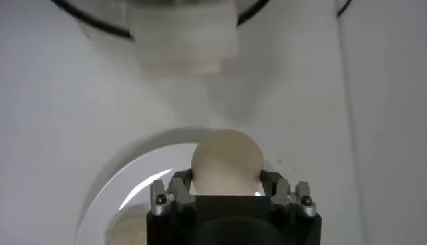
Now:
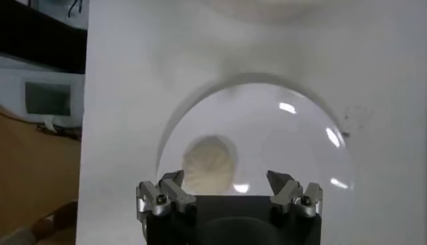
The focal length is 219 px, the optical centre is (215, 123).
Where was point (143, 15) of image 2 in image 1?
[54, 94]
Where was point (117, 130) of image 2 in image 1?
[29, 215]
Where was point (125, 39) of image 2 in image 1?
[35, 119]
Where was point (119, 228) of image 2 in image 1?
out of view
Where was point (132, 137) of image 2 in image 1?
[46, 220]
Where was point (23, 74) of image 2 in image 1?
out of view
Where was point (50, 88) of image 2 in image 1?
out of view
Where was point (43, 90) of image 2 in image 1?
out of view
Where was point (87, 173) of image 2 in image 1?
out of view
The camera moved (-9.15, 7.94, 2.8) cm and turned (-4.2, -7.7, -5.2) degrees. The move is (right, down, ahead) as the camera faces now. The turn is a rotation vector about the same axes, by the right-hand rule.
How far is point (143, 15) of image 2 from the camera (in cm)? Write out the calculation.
In image 1: (54, 94)
Lens distortion: small
With the camera's turn undone = (54, 94) rotated by (4.2, 7.7, 5.2) degrees = (97, 68)
Disparity in y = 68 - 15 = 53 px
Pixels from centre = 68 - 123 = -55 px
Depth = (focal length × move down - pixels from centre × move ahead) / disparity = (219 × 7.94 - (-55) × 2.8) / 53 = (1738.86 - (-154)) / 53 = 1892.86 / 53 = 35.7 cm
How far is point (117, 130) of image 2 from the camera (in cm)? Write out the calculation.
In image 1: (29, 215)
Lens distortion: small
With the camera's turn undone = (29, 215) rotated by (4.2, 7.7, 5.2) degrees = (72, 175)
Disparity in x = 72 - 117 = -45 px
Pixels from centre = 72 - 215 = -143 px
Depth = (focal length × move right - pixels from centre × move ahead) / disparity = (219 × (-9.15) - (-143) × 2.8) / (-45) = (-2003.85 - (-400.4)) / (-45) = -1603.45 / (-45) = 35.6 cm
